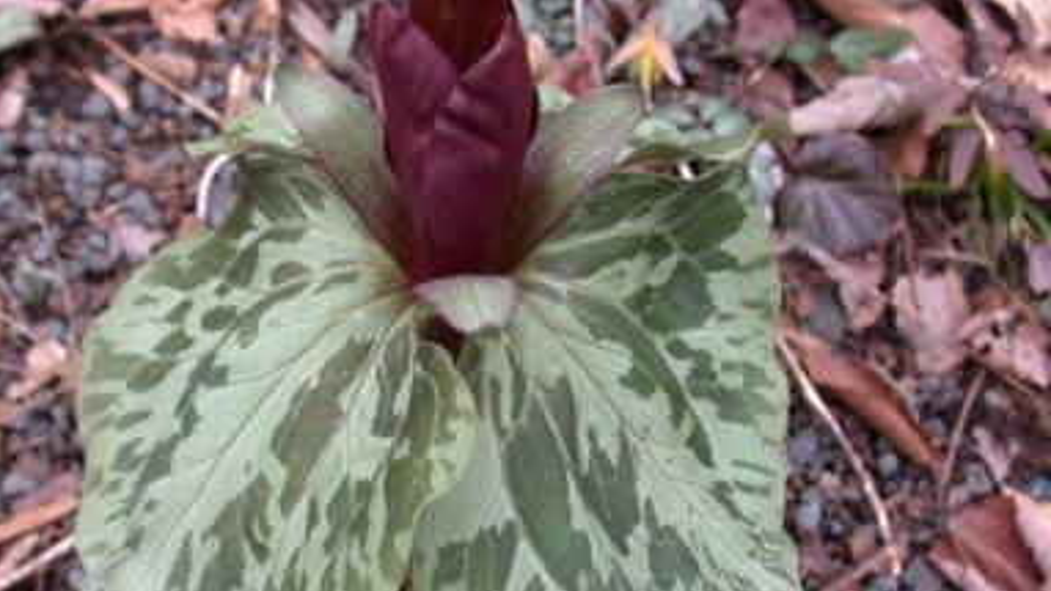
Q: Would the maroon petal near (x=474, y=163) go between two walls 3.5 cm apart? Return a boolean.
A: True
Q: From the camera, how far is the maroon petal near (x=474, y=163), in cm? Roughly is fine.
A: 33
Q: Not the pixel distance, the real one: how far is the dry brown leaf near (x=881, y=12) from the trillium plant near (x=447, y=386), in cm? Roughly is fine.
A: 19
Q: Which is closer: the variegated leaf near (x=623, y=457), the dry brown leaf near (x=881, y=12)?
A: variegated leaf
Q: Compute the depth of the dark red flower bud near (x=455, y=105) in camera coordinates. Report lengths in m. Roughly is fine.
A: 0.33
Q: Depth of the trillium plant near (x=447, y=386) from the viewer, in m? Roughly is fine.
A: 0.34
